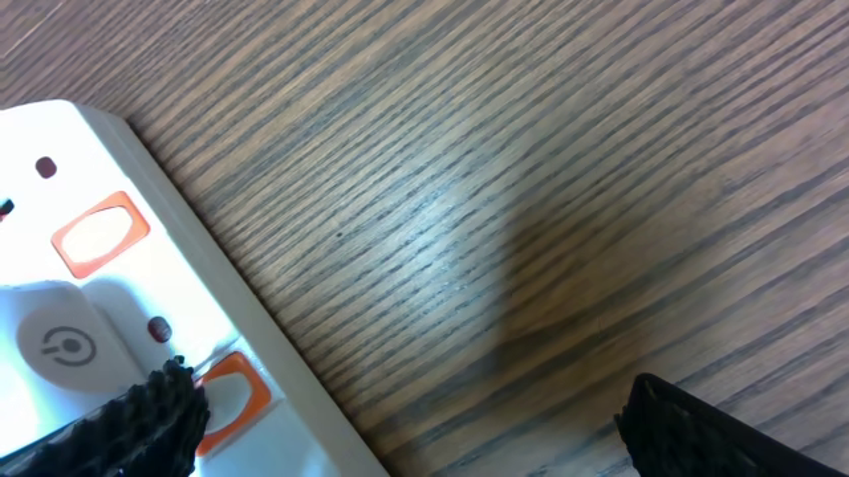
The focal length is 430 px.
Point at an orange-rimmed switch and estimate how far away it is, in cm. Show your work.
Location: (236, 390)
Edges: (200, 378), (239, 429)
Apparent span = √((239 − 200)² + (429 − 378)²) = 64 px
True span ≈ 1.6 cm
Depth = focal length × true span / apparent span = 430 × 1.6 / 64 = 10.8 cm
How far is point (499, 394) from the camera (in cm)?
11.3
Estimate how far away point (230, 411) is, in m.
0.105
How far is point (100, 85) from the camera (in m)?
0.139
